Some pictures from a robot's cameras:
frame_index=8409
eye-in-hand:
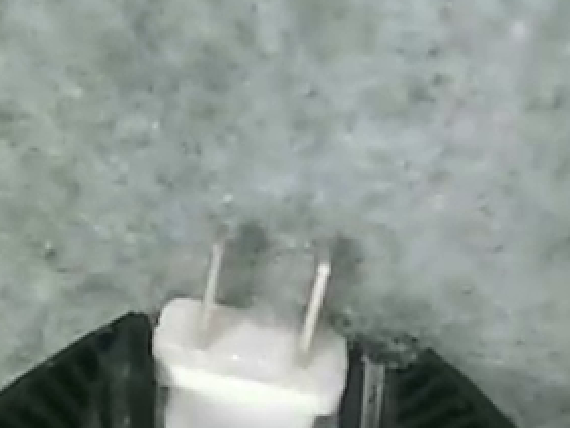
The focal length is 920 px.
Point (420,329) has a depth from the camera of 13.5 centimetres.
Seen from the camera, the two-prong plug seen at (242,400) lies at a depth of 12.0 centimetres.
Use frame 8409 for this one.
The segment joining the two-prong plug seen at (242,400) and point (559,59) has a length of 5.8 centimetres.
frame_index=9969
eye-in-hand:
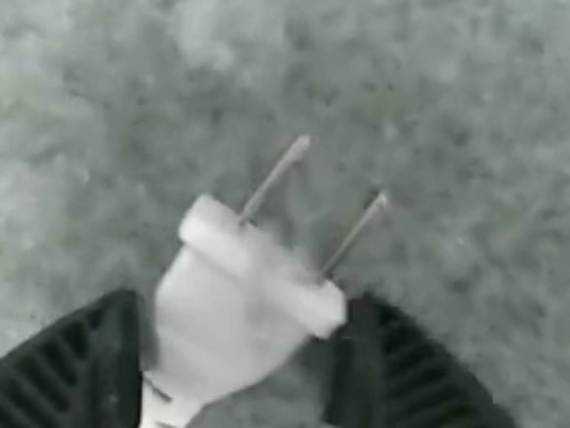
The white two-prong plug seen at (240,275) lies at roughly 11.3 centimetres from the camera.
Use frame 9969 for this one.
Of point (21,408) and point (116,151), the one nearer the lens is point (21,408).
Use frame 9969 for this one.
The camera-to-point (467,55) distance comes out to 12.4 centimetres.
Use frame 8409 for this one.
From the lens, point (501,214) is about 12.7 centimetres away.
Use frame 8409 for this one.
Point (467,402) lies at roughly 11.4 centimetres from the camera.
